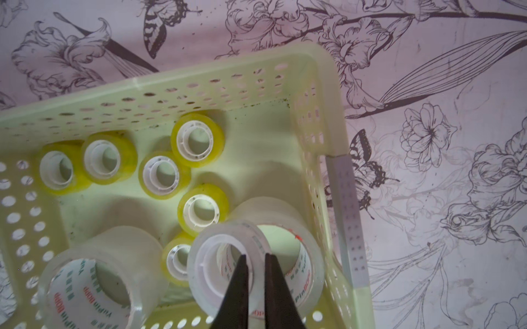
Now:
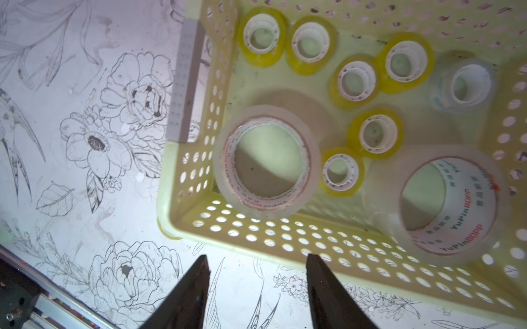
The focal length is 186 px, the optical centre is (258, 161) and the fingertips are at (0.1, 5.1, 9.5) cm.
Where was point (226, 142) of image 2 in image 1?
[48, 297]
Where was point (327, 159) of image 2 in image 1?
[167, 254]
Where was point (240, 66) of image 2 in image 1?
[65, 196]
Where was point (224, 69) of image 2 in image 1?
[37, 217]
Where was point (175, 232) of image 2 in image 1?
out of view
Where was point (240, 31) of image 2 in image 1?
[38, 177]
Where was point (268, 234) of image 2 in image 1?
out of view
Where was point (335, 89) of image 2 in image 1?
[146, 189]
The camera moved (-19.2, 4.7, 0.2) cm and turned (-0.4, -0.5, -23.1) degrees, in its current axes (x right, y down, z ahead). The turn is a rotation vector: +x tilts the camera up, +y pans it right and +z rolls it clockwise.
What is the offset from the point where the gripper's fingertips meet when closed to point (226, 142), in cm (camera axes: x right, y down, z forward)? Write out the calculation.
Match in image 1: (48, 297)
Lens distortion: small
With the camera's turn undone = (48, 297) rotated by (0.4, 0.5, 23.1) degrees = (17, 202)
Disparity in x = 17 - 226 = -209 px
Pixels from centre = 17 - 258 = -241 px
Depth = (focal length * move right - pixels from centre * move ahead) / disparity = (186 * (-19.2) - (-241) * 0.2) / (-209) = (-3571.2 - (-48.2)) / (-209) = -3523 / (-209) = 16.9 cm
Right of the camera = (x - centre x) * depth / focal length = (226 - 258) * 16.9 / 186 = -2.9 cm
Down from the camera = (y - centre y) * depth / focal length = (142 - 161) * 16.9 / 186 = -1.7 cm
Offset = (right, down, depth) - fingertips = (-2.9, -1.7, 16.9) - (0.1, 5.1, 9.5) = (-3.0, -6.8, 7.4) cm
Between the fingers? no
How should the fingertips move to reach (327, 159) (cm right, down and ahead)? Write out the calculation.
Match in image 1: (167, 254)
Lens distortion: small
With the camera's turn undone = (167, 254) rotated by (0.4, 0.5, 23.1) degrees = (141, 210)
Disparity in x = 141 - 327 = -186 px
Pixels from centre = 141 - 258 = -117 px
Depth = (focal length * move right - pixels from centre * move ahead) / disparity = (186 * (-19.2) - (-117) * 0.2) / (-186) = (-3571.2 - (-23.4)) / (-186) = -3547.8 / (-186) = 19.1 cm
Right of the camera = (x - centre x) * depth / focal length = (327 - 258) * 19.1 / 186 = 7.1 cm
Down from the camera = (y - centre y) * depth / focal length = (159 - 161) * 19.1 / 186 = -0.2 cm
Offset = (right, down, depth) - fingertips = (7.1, -0.2, 19.1) - (0.1, 5.1, 9.5) = (7.0, -5.3, 9.6) cm
Between the fingers? no
